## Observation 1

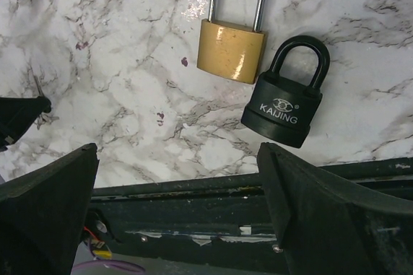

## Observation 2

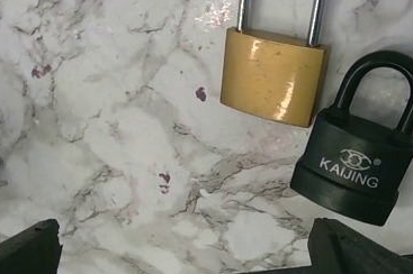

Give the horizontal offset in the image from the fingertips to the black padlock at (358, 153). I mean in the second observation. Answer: About 8.5 centimeters right.
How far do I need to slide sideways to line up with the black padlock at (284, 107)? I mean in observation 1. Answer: 8.1 centimeters right, approximately.
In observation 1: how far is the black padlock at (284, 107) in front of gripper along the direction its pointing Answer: Still 6.9 centimeters.
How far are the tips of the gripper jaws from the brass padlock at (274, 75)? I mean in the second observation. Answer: Distance is 12.2 centimeters.
